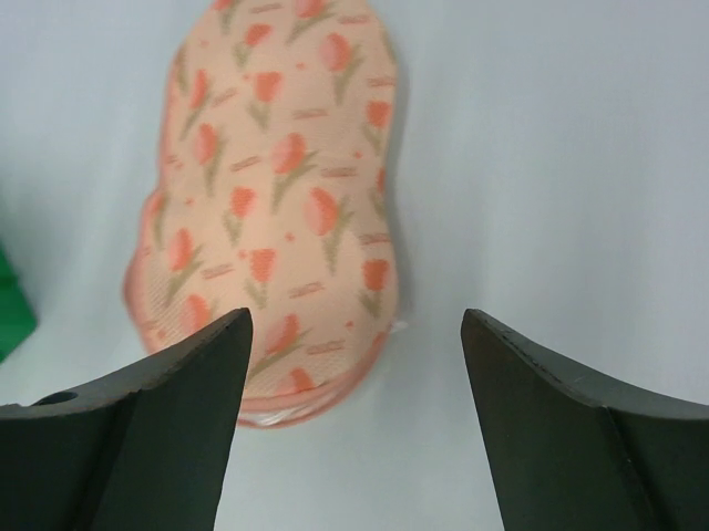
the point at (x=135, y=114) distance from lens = 40.9 centimeters
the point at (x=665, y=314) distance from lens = 25.3 centimeters
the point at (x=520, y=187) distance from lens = 29.4 centimeters
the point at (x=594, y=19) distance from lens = 30.8 centimeters
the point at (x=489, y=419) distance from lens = 11.9 centimeters
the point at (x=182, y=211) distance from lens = 30.6 centimeters
